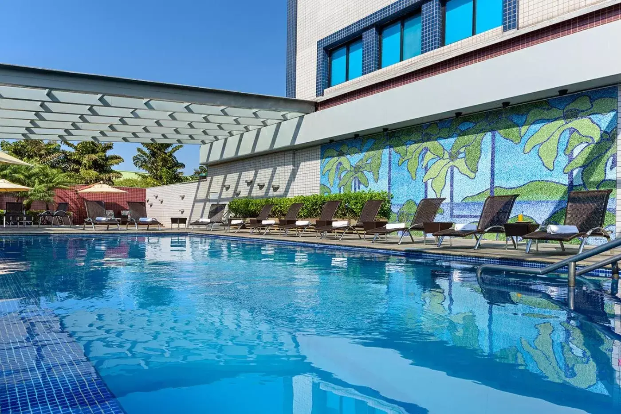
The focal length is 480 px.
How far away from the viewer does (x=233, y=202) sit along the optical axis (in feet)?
59.3

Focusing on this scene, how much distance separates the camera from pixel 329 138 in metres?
14.2

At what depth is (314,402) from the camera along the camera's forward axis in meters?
2.10

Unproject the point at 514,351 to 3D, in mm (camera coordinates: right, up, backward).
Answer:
(1149, -816, -2705)

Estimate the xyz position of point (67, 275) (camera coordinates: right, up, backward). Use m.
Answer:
(-2.86, -0.81, -5.64)

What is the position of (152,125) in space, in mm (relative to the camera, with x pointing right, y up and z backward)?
(-5217, 2700, -15836)

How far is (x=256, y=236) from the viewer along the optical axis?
12.7 m

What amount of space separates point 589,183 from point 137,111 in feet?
38.7

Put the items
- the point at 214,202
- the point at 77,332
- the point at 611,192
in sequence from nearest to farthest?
the point at 77,332 → the point at 611,192 → the point at 214,202

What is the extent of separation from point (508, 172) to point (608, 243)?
7076 mm

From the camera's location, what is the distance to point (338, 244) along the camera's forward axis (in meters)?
9.45

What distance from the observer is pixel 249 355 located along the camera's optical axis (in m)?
2.69

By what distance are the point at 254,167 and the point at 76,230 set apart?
254 inches

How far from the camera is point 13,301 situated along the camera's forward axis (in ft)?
13.0

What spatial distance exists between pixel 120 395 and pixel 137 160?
40939 millimetres

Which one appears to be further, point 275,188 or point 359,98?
point 275,188

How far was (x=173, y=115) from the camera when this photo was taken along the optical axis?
48.2 feet

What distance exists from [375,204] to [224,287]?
628cm

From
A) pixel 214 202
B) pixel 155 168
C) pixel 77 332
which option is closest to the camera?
pixel 77 332

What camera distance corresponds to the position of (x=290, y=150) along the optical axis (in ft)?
53.5

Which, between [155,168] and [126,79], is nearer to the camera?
[126,79]

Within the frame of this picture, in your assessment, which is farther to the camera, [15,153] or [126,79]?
[15,153]

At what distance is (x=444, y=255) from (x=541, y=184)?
3.39 metres
